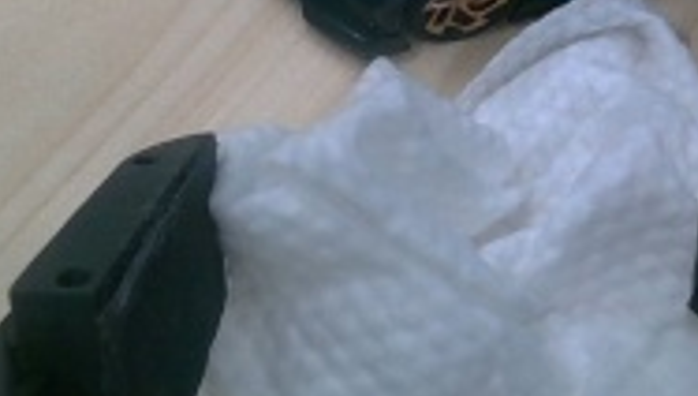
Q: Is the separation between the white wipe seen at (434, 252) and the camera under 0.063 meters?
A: no
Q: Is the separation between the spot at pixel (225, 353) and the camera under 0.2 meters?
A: yes
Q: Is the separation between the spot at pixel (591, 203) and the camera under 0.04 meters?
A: no
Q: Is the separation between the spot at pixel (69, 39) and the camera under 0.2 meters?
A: yes
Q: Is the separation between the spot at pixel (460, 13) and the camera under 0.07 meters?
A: no
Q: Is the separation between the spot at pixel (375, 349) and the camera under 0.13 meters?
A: yes
